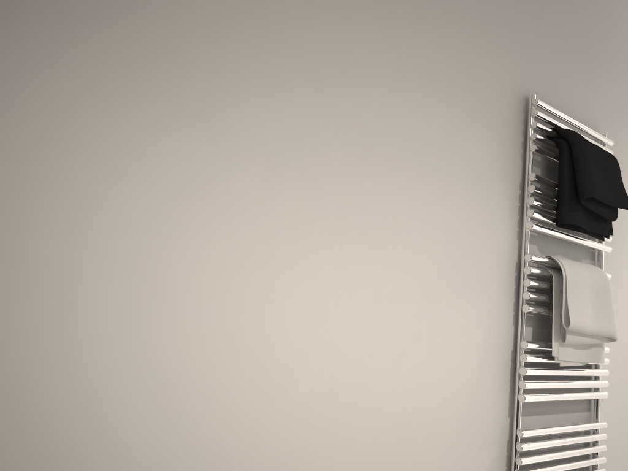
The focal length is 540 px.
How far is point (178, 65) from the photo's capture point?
93 cm

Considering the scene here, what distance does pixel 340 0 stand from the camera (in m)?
1.17

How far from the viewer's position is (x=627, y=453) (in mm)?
1855

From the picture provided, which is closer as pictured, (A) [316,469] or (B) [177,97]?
(B) [177,97]

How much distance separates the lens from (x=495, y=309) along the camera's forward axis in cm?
145

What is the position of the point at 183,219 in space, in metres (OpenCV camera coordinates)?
(-0.22, 0.00, 0.92)

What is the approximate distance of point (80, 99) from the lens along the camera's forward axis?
829 millimetres

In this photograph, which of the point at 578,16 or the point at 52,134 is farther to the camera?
the point at 578,16

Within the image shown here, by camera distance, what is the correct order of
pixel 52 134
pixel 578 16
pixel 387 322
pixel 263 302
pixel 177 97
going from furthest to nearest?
pixel 578 16, pixel 387 322, pixel 263 302, pixel 177 97, pixel 52 134

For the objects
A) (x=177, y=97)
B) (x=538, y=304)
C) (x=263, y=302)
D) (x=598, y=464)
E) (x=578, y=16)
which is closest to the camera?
(x=177, y=97)

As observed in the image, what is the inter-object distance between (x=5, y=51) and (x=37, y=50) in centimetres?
4

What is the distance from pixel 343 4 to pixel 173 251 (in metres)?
0.65

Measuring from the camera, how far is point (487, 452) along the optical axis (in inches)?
54.7

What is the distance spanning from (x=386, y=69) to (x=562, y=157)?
66 centimetres

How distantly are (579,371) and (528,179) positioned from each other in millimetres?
595

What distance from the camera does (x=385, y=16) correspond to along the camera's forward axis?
1252 mm

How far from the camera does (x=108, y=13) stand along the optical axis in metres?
0.86

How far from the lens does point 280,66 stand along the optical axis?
1062 mm

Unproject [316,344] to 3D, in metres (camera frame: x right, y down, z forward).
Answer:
(0.01, 0.25, 1.08)

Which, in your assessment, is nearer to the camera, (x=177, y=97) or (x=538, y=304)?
(x=177, y=97)

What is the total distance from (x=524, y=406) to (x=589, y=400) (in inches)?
14.6

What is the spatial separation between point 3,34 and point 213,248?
1.47ft

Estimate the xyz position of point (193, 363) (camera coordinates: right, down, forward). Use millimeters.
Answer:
(-203, 247, 917)
